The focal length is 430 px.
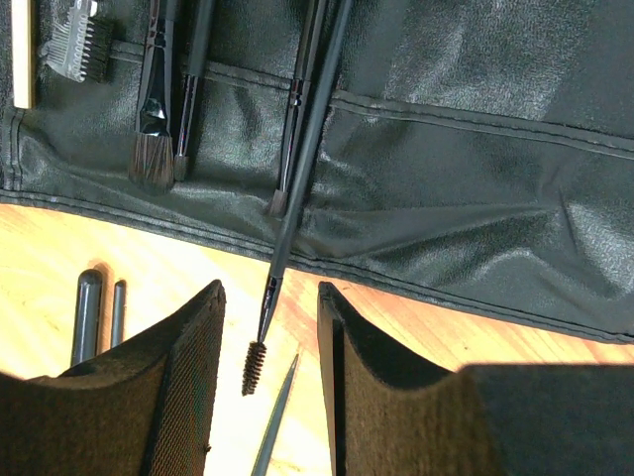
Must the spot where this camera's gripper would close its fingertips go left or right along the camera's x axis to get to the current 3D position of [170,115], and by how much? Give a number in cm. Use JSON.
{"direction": "left", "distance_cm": 4.0}

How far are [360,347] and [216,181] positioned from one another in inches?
4.19

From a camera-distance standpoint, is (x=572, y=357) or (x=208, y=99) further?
(x=572, y=357)

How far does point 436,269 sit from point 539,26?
93mm

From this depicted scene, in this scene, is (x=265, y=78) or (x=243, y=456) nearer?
(x=265, y=78)

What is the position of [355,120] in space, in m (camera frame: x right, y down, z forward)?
(0.014, -0.044, 0.161)

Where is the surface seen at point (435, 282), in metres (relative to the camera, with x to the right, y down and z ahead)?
(0.048, 0.018, 0.179)

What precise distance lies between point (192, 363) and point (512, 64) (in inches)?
5.65

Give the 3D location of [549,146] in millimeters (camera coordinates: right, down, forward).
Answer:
(84, -33, 159)

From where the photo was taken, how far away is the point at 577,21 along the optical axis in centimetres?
14.7

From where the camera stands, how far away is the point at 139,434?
60 millimetres

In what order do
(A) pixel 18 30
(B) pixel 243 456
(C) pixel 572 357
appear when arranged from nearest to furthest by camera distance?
(A) pixel 18 30, (C) pixel 572 357, (B) pixel 243 456

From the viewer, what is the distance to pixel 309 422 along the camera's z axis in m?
0.21

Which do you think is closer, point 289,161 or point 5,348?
point 289,161

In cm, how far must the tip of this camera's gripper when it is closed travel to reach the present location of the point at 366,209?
5.1

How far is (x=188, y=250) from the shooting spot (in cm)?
18.7

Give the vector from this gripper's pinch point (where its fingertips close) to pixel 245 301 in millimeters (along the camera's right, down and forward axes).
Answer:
(-17, 10, 44)

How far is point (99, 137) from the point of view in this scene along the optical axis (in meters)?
0.17

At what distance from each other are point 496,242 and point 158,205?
13.8 cm

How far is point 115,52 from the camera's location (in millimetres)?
158

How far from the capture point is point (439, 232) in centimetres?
17.1

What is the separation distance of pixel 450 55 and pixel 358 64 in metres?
0.03

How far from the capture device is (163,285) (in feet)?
0.63

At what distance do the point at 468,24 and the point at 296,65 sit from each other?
0.06 metres

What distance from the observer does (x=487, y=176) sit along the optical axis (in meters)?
0.16

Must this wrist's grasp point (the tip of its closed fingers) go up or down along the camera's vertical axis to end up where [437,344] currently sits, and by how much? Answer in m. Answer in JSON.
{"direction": "down", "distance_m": 0.029}

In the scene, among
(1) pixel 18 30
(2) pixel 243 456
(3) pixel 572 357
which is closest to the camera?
(1) pixel 18 30
